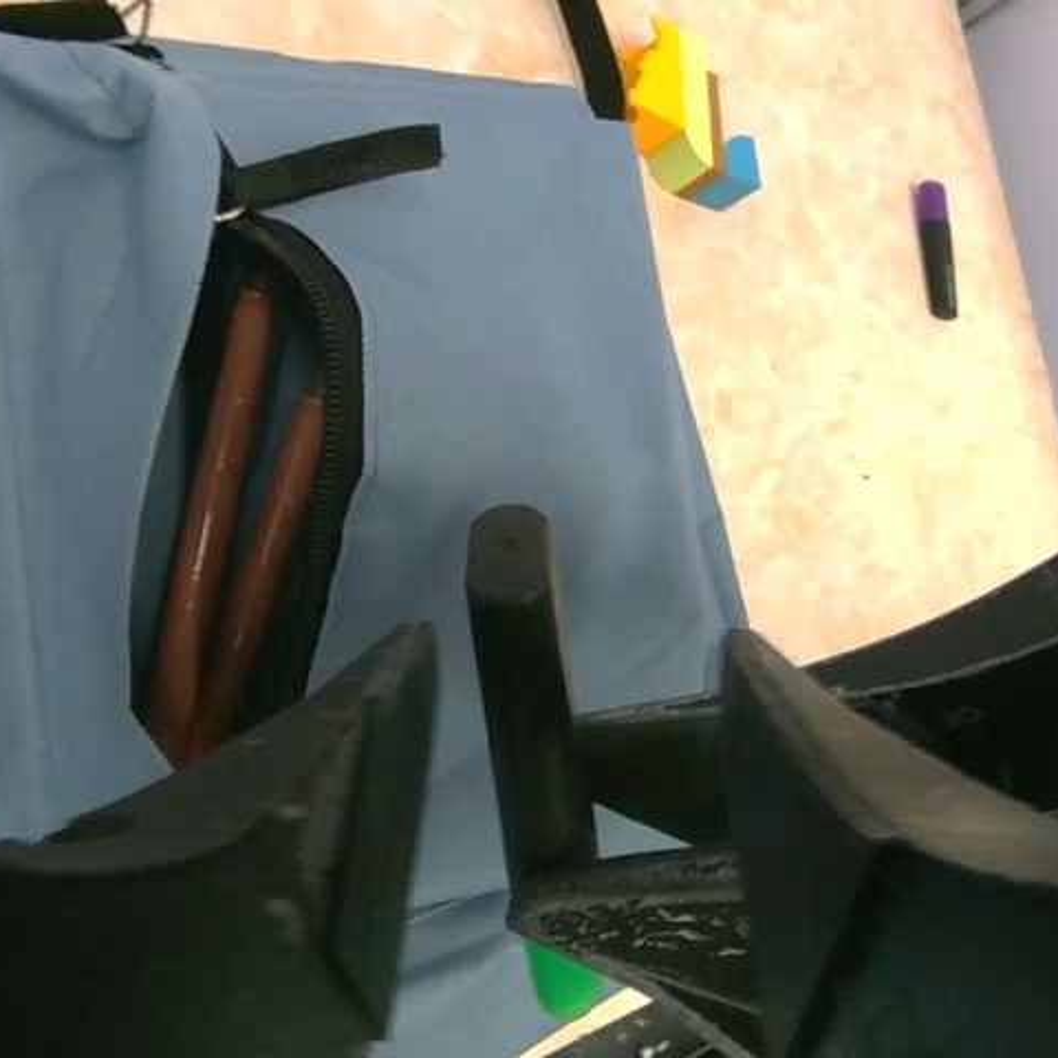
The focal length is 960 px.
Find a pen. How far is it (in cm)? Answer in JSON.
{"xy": [935, 219], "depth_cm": 70.9}
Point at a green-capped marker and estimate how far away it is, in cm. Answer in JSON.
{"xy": [565, 992], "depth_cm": 18.2}
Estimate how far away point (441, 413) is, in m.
0.20
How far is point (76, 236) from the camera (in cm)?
19.7
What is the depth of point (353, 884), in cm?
9.8
